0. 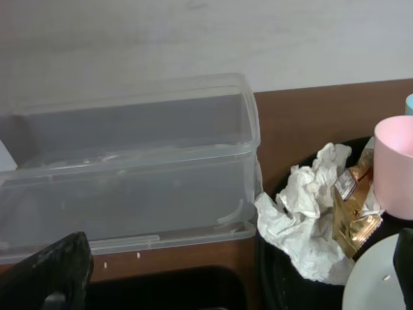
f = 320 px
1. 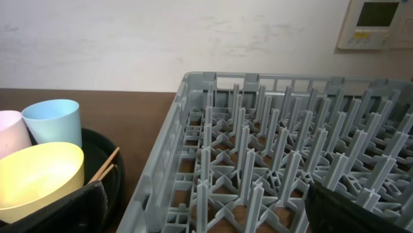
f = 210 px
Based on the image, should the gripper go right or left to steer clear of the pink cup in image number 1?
Right.
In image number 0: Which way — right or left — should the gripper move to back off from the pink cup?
Left.
